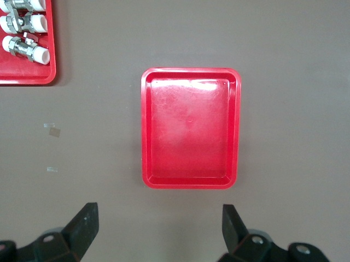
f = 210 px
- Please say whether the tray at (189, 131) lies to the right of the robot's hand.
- yep
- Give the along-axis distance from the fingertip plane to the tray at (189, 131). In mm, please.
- 443 mm
